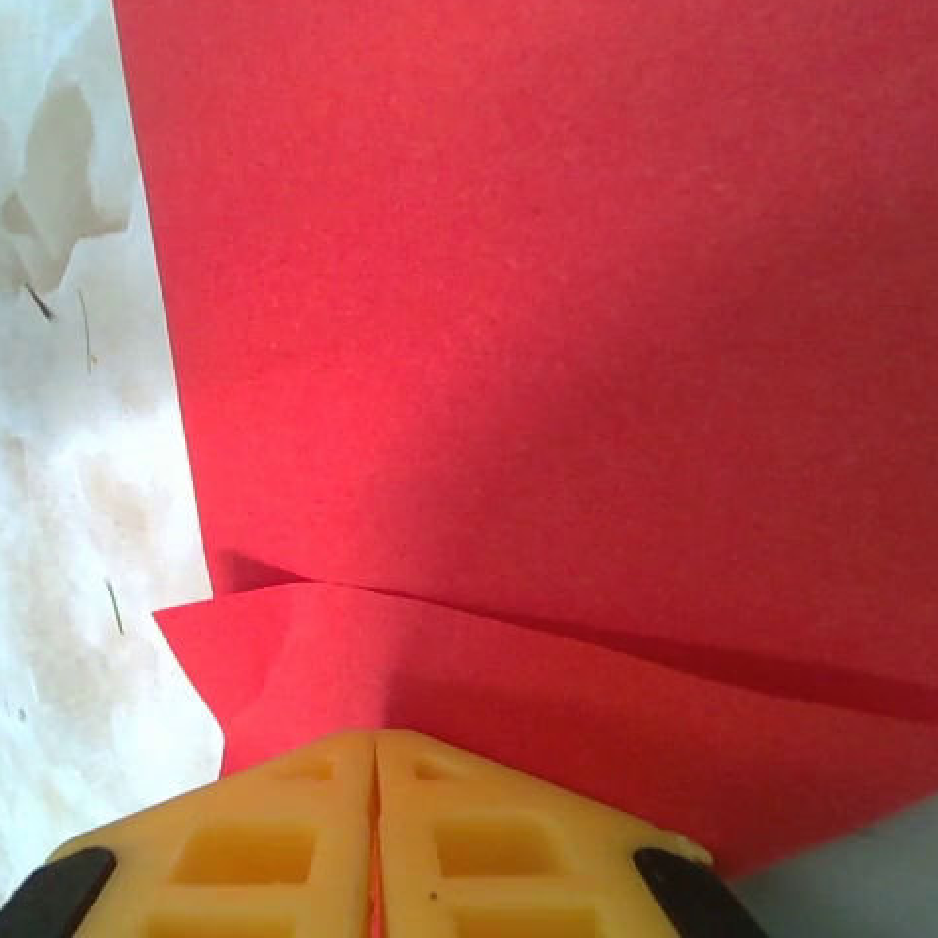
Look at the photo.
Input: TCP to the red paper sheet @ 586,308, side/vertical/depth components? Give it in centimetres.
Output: 1.7 centimeters right, 5.7 centimeters up, 0.5 centimeters back
